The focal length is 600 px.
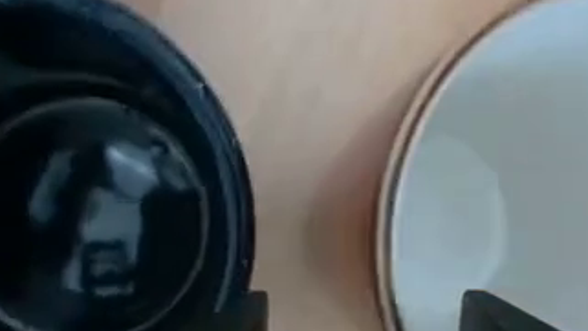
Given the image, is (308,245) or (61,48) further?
(308,245)

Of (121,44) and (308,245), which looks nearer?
(121,44)

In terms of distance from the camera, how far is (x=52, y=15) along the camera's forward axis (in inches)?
4.79

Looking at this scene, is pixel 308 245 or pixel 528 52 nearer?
pixel 528 52

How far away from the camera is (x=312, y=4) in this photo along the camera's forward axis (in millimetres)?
221

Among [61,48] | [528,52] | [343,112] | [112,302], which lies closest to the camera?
[528,52]

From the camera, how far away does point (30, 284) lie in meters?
0.19

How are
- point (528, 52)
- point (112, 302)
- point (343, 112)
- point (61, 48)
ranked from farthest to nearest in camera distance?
point (343, 112)
point (112, 302)
point (61, 48)
point (528, 52)

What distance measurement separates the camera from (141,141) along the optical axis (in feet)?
0.65

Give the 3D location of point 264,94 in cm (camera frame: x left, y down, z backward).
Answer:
(1.0, -2.5, -21.6)

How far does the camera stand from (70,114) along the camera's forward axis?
0.20m

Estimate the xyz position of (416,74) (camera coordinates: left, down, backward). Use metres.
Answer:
(-0.046, -0.034, -0.224)

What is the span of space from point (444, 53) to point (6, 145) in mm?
156

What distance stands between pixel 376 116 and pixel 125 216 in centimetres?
9.6

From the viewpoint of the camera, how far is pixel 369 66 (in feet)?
0.73

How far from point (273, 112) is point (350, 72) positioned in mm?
32

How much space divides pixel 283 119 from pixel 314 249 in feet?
0.16

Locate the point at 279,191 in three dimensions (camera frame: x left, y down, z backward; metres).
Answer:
(0.005, 0.009, -0.215)

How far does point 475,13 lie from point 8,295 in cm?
19.3

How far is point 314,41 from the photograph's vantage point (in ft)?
0.72

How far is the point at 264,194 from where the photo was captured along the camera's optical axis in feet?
0.70

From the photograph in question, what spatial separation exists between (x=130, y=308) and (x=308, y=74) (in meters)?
0.10

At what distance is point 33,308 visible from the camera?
0.19 m
